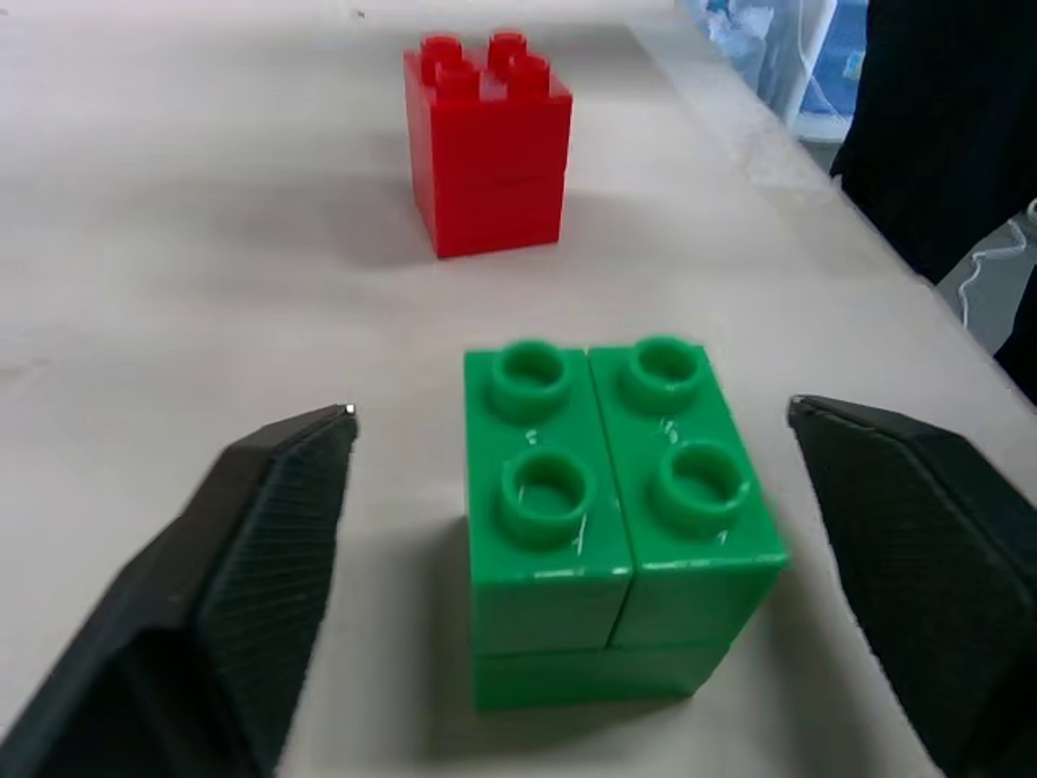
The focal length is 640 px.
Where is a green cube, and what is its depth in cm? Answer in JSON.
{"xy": [553, 566], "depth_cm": 6.7}
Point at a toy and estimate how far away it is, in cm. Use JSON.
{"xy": [488, 109], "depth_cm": 13.6}
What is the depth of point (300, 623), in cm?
7.5
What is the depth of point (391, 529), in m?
0.103
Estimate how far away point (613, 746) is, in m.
0.084
